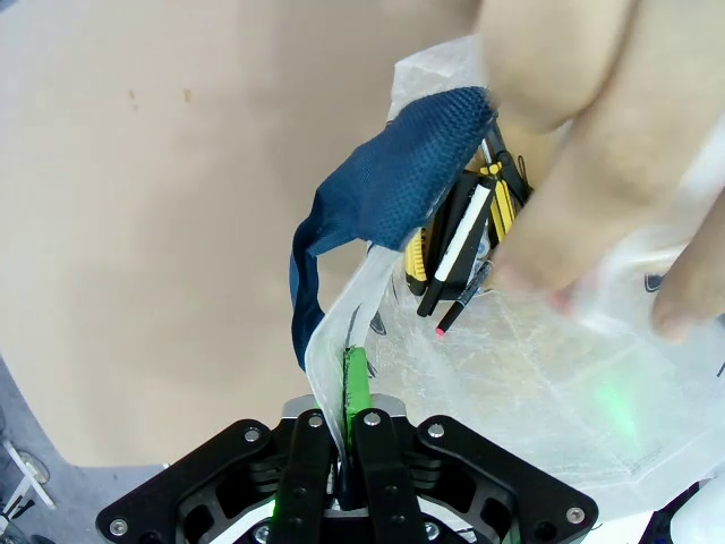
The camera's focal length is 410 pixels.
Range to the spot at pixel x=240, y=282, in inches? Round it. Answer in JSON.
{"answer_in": 14}

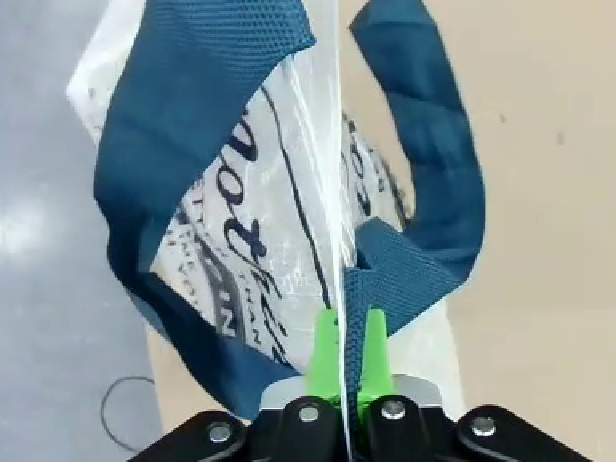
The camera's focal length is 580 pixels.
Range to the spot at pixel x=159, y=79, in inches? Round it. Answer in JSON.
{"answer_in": 6}

